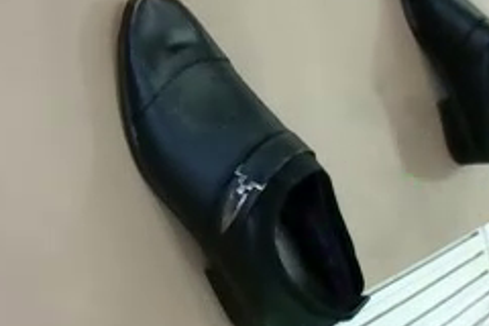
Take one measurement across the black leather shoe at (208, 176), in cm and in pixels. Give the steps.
Physical span ~ 9.8 cm
Endpoints: (166, 203), (286, 129)
Apparent span = sqrt((286 - 166)**2 + (203 - 129)**2) = 141 px
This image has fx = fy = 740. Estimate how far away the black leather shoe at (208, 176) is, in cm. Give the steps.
Depth = focal length * physical span / apparent span = 740 * 9.8 / 141 = 51.4 cm
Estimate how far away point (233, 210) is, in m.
0.482
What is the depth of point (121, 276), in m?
0.500
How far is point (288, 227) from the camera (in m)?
0.501
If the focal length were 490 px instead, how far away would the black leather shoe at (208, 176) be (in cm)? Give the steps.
Depth = focal length * physical span / apparent span = 490 * 9.8 / 141 = 34.1 cm
